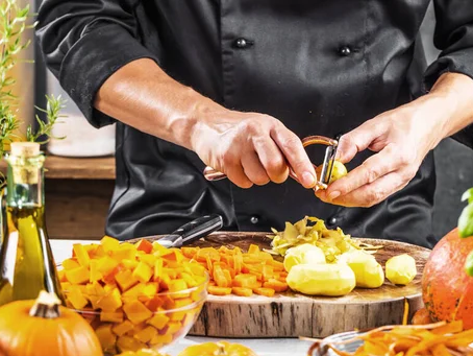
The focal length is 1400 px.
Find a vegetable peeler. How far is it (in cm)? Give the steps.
Location: (306, 143)
Edges: (204, 176), (334, 157)
Size in the image = √((334 − 204)² + (176 − 157)²) = 131 px
Physical size ≈ 19.3 cm
Distance = focal length × physical size / size in the image = 1400 × 19.3 / 131 = 206.3 cm
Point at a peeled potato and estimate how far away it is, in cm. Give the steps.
Location: (321, 279)
Edges: (285, 279), (354, 280)
Size in the image = √((354 − 285)² + (280 − 279)²) = 69 px
Physical size ≈ 9.4 cm
Distance = focal length × physical size / size in the image = 1400 × 9.4 / 69 = 190.7 cm
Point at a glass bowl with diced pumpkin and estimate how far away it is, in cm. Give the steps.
Location: (133, 292)
Edges: (58, 277), (202, 306)
Size in the image = √((202 − 58)² + (306 − 277)²) = 147 px
Physical size ≈ 17.3 cm
Distance = focal length × physical size / size in the image = 1400 × 17.3 / 147 = 164.8 cm
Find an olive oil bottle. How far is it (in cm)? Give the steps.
Location: (24, 232)
Edges: (20, 299), (26, 142)
Size in the image = √((26 − 20)² + (299 − 142)²) = 157 px
Physical size ≈ 17.5 cm
Distance = focal length × physical size / size in the image = 1400 × 17.5 / 157 = 156.1 cm
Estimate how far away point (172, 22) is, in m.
2.41
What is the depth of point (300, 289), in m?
1.93
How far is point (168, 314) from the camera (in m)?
1.65
